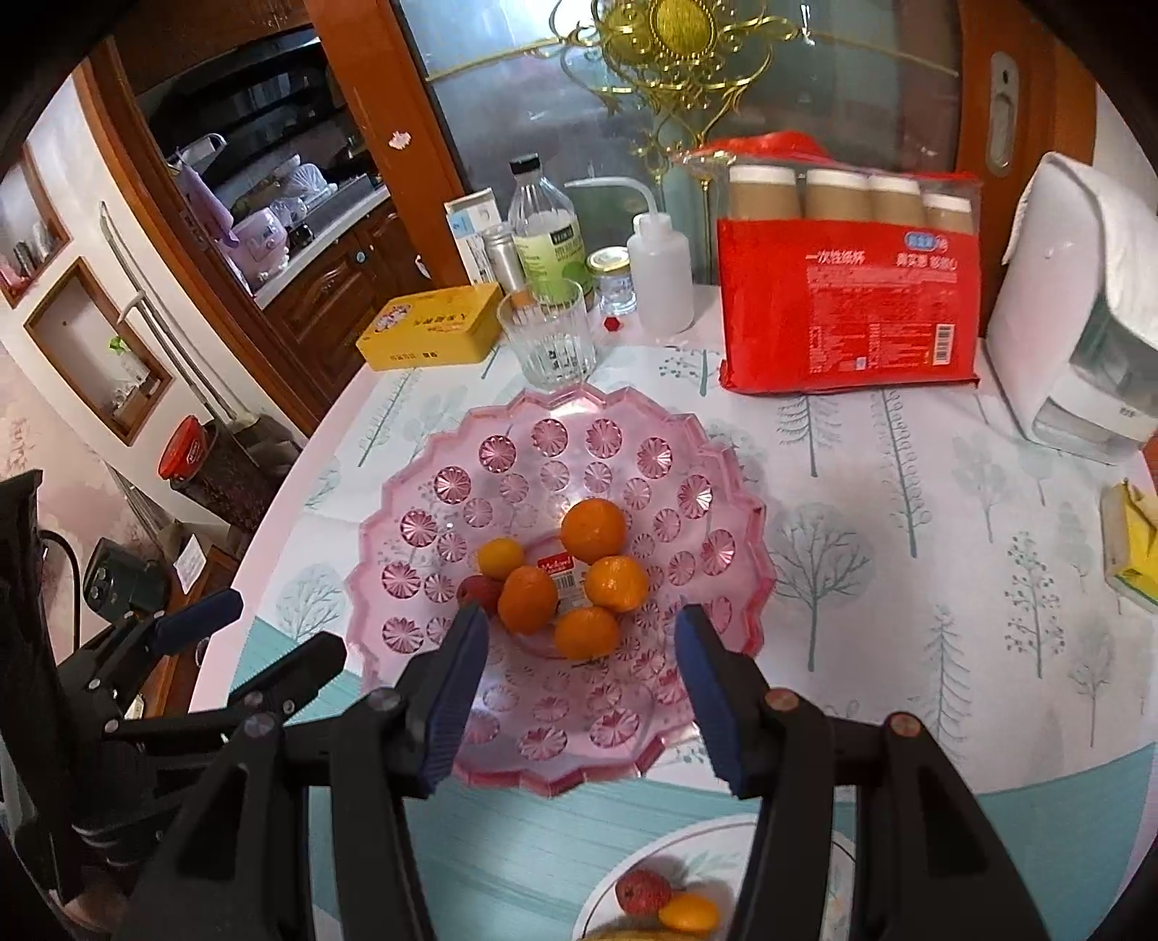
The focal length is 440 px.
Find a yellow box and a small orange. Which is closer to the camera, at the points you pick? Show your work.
Yellow box: pixel (452, 325), depth ~ 45.7 cm
Small orange: pixel (593, 530), depth ~ 29.8 cm
Compare the depths: 29.8 < 45.7
Closer to the camera: small orange
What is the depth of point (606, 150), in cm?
40.1
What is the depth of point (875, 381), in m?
0.327
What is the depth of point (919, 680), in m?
0.222
